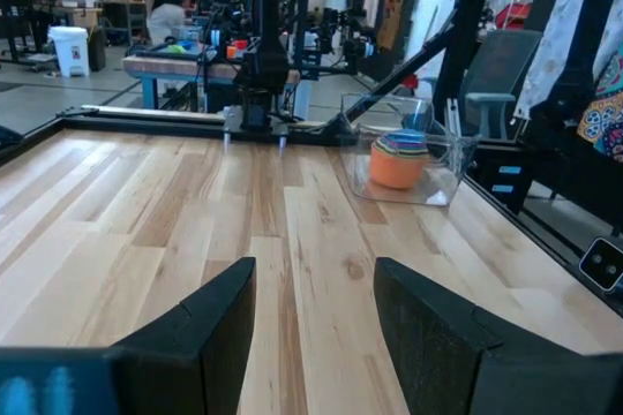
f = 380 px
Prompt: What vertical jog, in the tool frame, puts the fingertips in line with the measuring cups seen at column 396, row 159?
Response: It's 5.2 cm down in the gripper's frame.

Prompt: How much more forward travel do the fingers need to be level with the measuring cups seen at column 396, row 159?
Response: Something like 40.3 cm.

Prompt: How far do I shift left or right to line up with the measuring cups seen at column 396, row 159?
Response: I'd say 13.7 cm right.

